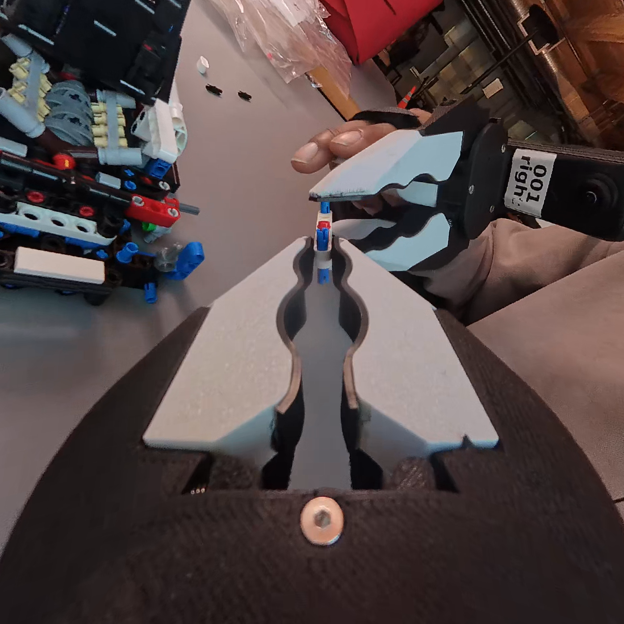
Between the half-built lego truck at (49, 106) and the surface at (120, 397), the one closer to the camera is the surface at (120, 397).
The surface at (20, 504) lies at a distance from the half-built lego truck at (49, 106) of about 14 centimetres.
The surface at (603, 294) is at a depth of 29 centimetres.
